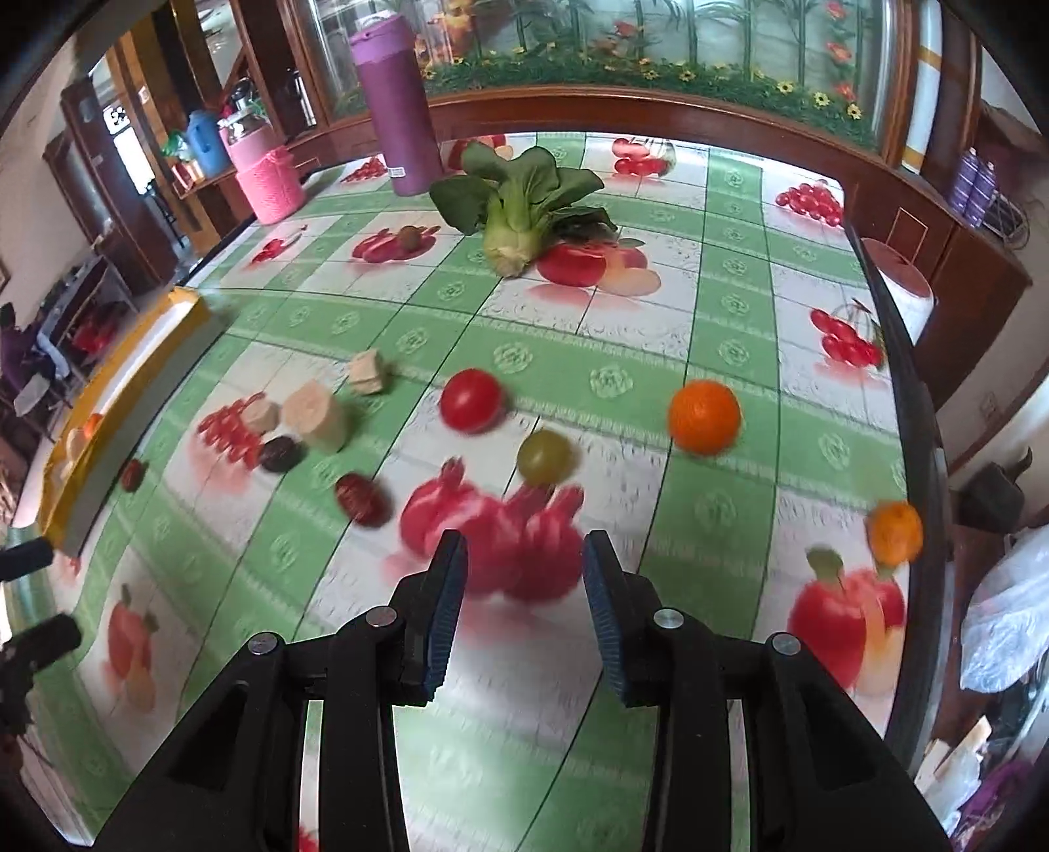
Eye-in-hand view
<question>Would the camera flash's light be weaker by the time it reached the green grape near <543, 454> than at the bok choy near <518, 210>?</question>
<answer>no</answer>
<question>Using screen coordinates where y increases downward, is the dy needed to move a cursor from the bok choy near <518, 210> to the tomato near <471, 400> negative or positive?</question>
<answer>positive</answer>
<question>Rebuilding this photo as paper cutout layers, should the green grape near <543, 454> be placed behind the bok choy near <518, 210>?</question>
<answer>no</answer>
